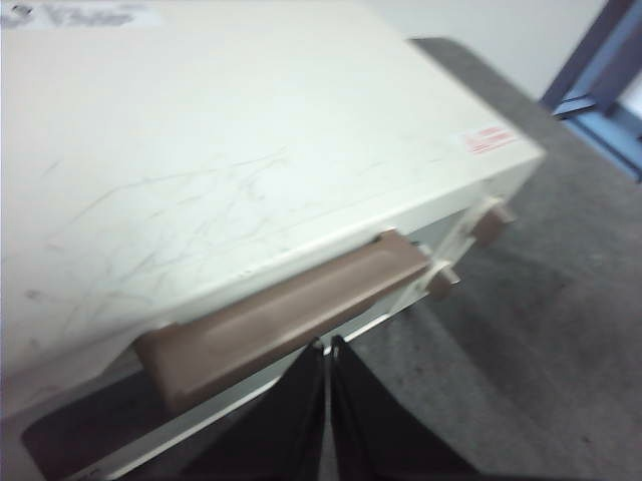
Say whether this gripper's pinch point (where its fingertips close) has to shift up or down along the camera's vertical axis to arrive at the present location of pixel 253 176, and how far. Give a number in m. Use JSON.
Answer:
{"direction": "up", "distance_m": 0.056}

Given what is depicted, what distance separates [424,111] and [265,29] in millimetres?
119

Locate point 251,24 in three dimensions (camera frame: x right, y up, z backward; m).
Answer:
(-0.051, 0.143, -0.301)

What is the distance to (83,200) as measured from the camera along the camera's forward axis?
17.1 cm

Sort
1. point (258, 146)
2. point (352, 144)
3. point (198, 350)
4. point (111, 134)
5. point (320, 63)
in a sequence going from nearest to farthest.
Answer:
point (198, 350)
point (111, 134)
point (258, 146)
point (352, 144)
point (320, 63)

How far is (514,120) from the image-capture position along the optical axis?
79.4cm

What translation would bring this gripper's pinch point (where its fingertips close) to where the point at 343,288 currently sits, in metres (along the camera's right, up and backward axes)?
(0.007, 0.007, -0.064)

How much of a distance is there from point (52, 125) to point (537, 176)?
0.66m

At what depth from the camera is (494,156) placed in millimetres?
282

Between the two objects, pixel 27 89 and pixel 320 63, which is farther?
pixel 320 63

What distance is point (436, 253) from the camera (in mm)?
334

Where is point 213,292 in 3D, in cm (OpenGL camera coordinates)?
(-4.2, -1.9, -16.7)

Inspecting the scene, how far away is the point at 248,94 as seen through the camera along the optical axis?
248 millimetres

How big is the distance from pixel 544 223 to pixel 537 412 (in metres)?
0.29

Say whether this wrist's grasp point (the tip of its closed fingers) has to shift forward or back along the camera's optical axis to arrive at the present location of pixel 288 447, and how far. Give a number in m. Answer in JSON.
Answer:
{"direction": "back", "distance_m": 0.061}

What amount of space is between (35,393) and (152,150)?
0.10 metres

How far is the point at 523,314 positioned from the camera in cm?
49.6

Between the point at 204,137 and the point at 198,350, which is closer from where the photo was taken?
the point at 198,350

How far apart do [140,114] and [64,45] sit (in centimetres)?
6.3

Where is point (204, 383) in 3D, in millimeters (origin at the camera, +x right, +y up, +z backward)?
(-42, -48, -154)

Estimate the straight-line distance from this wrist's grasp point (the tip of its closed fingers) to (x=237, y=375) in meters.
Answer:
0.05

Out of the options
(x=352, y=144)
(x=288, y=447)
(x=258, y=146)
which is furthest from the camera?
(x=352, y=144)

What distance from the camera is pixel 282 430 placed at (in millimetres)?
76

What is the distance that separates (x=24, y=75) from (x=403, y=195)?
7.27 inches

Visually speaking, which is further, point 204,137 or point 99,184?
point 204,137

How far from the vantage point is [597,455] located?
0.41 meters

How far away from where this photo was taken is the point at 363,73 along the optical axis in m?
0.30
